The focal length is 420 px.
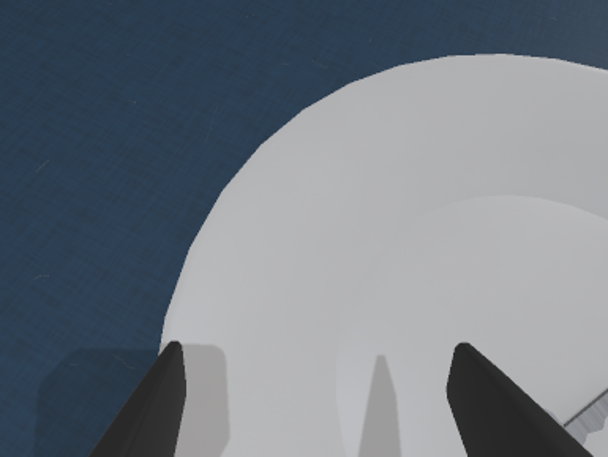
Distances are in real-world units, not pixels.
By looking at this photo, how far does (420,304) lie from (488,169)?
0.065m

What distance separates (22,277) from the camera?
0.478 ft

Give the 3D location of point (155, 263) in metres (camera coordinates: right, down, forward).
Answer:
(-0.055, 0.013, 0.153)

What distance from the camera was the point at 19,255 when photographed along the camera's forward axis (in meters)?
0.149

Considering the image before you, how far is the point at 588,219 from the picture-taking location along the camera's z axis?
0.583 ft

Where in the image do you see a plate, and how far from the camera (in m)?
[414,268], 0.160 m

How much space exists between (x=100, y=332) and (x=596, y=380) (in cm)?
17.2

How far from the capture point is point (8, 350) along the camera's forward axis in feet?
0.445

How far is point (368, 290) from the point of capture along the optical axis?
0.155m

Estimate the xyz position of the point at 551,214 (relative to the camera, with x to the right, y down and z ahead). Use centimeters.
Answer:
(9.9, -0.6, 17.7)

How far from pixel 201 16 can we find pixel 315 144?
0.336 ft

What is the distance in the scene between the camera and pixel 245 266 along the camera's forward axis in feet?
0.455

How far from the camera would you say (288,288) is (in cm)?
14.4

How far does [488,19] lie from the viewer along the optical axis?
8.85 inches
